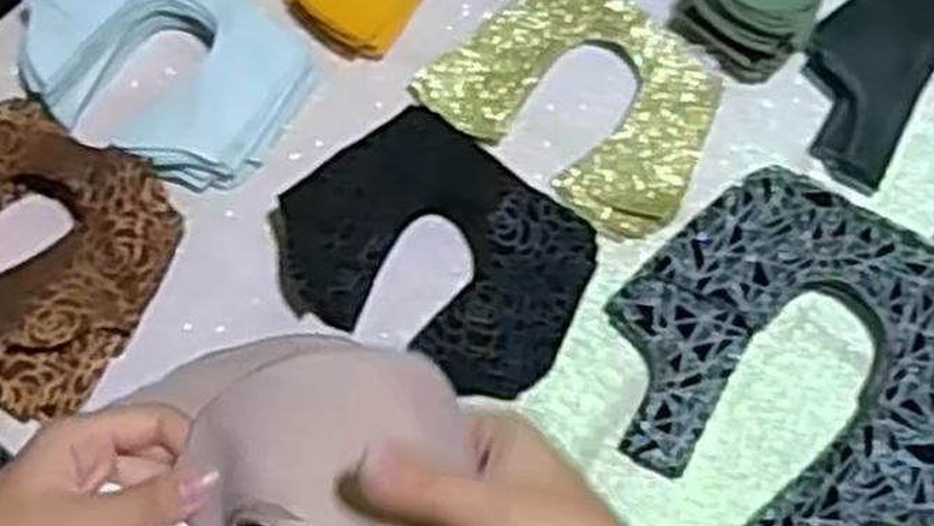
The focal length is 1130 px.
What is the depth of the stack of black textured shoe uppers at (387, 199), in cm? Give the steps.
Edge pixels: (285, 191), (568, 333)
True span ≈ 16.9 cm
Span in pixels = sqrt((568 - 285)^2 + (333 - 191)^2) = 317 px
Depth = focal length * true span / span in pixels = 1130 * 16.9 / 317 = 60.2 cm
